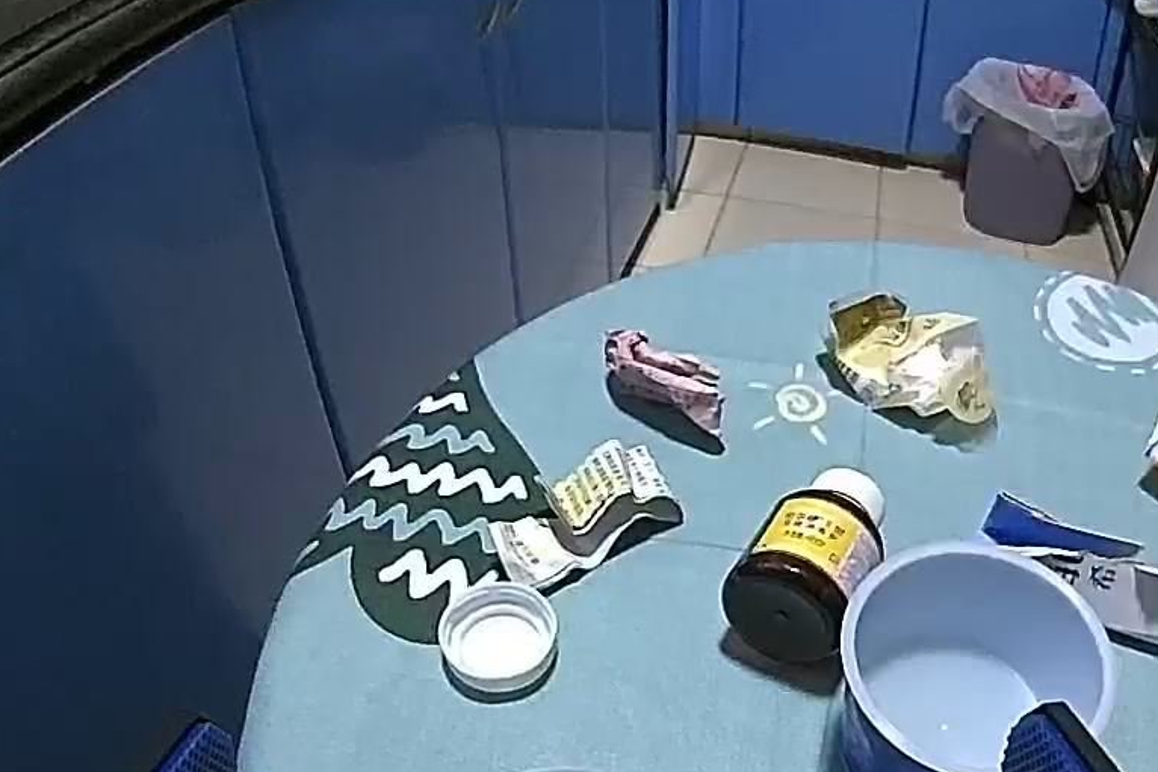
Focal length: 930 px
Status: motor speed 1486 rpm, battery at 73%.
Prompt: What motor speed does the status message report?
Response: The reported motor speed is 1486 rpm.

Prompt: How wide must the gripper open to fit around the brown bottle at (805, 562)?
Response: ~0.036 meters

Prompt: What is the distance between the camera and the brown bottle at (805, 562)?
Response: ~0.287 meters

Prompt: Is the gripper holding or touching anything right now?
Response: It doesn't appear to be holding anything.

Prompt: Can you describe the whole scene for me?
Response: A table with a pale blue patterned cover has a dark brown bottle lying on its side, a loose white lid, an open tub and several crumpled wrappers and pieces of packaging on it. Blue panels stand to the left and at the back. A lined trash bin sits on the tiled floor in the background.

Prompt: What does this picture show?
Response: It shows a round table with a light blue patterned cover, holding a brown bottle, a white lid, a tub and some crumpled wrappers, with blue panels behind it.

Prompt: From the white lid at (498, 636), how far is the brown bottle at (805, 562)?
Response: ~0.108 meters

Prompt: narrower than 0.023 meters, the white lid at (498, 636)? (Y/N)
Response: N

